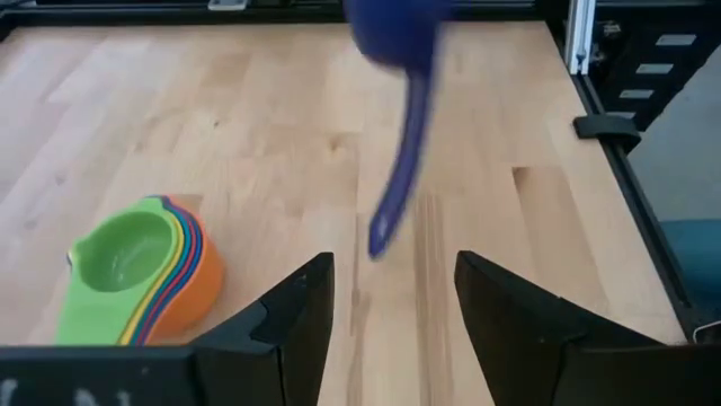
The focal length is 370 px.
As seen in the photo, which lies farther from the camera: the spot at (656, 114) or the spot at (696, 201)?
spot at (696, 201)
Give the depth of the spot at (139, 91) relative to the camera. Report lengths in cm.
42
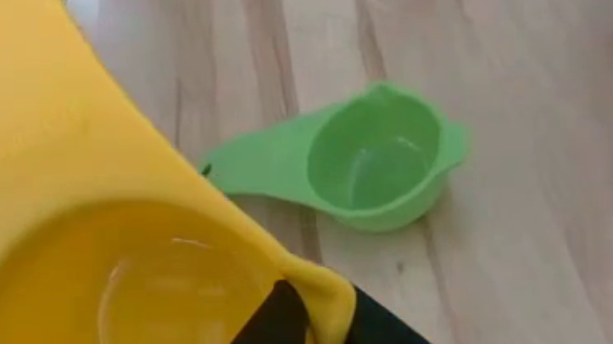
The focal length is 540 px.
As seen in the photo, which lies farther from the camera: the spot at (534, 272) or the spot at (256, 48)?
spot at (256, 48)
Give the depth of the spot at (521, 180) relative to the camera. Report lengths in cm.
23
